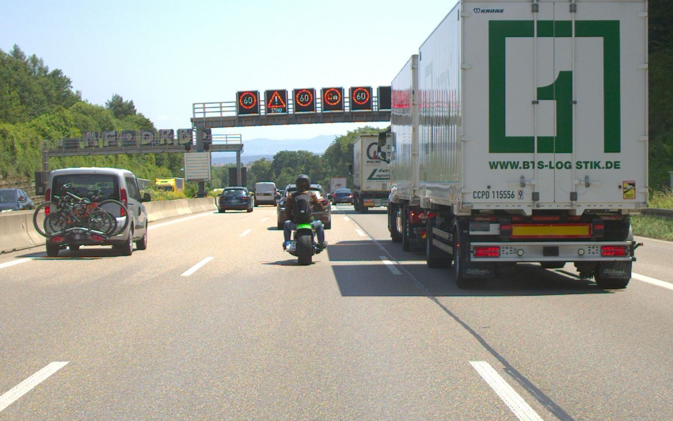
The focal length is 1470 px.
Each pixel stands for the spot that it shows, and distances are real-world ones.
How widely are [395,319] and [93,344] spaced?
157 inches

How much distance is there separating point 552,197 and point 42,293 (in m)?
6.96

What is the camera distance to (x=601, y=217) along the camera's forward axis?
19897 mm

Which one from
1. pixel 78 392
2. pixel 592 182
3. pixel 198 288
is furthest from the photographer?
pixel 198 288

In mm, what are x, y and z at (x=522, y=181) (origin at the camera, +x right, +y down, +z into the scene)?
(2447, -380, 19414)

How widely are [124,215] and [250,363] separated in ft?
56.7

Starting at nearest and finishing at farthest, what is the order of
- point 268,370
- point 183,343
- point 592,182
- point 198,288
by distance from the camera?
point 268,370
point 183,343
point 592,182
point 198,288

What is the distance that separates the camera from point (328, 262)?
27.5 metres

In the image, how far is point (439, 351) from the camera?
13.3 metres

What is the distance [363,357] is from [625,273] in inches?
309

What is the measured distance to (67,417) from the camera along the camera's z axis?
9.53m

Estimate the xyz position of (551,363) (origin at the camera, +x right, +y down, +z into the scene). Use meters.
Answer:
(1.82, 1.28, 12.46)

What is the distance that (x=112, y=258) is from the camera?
28635 mm

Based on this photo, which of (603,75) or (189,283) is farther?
(189,283)

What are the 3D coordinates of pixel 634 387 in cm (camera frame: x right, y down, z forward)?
(223, 131, 1106)

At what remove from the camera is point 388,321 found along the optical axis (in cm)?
1616

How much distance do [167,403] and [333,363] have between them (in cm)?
257

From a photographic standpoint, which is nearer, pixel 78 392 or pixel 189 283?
pixel 78 392

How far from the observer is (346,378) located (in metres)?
11.5

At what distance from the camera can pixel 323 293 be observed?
20.2 metres

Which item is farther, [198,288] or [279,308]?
[198,288]

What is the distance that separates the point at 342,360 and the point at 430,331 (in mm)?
2564

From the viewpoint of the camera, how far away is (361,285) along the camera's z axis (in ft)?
70.3
